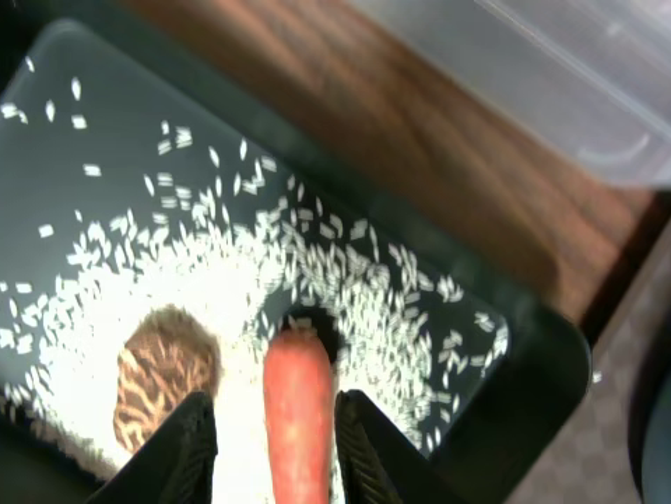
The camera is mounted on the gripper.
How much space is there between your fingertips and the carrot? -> 84 millimeters.
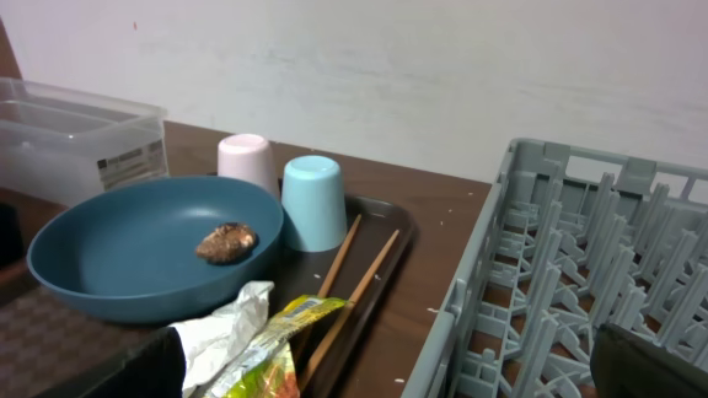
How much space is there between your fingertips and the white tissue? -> 212 millimeters.
